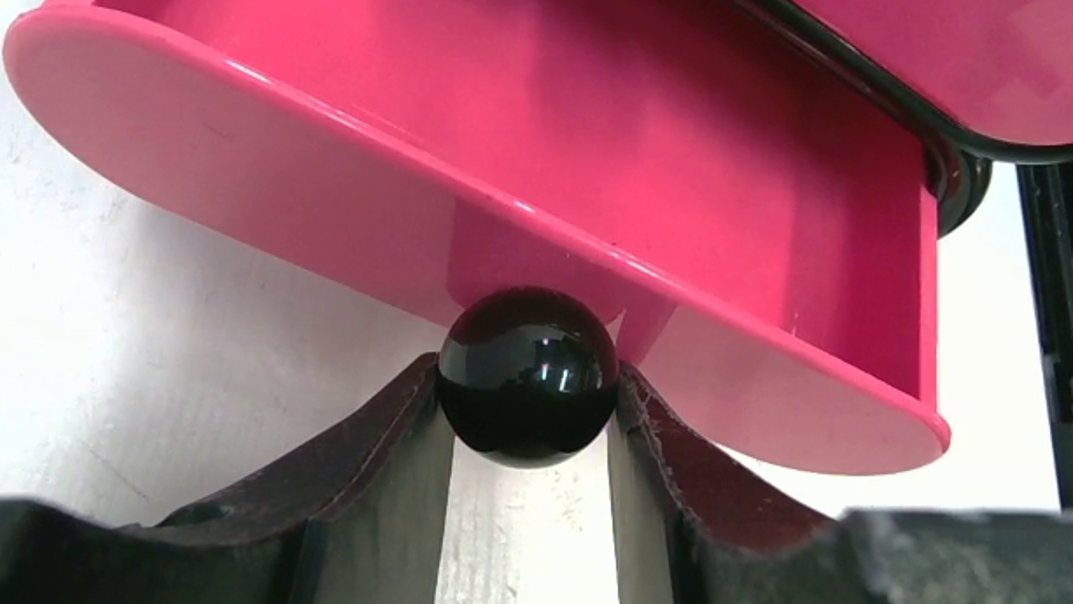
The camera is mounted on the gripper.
Considering only the image's vertical axis, the way the small black ball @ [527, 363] lies from the pink plastic drawer @ [368, 56] is down.
For it to be horizontally centred in the picture, the pink plastic drawer @ [368, 56] would have to travel to the right.
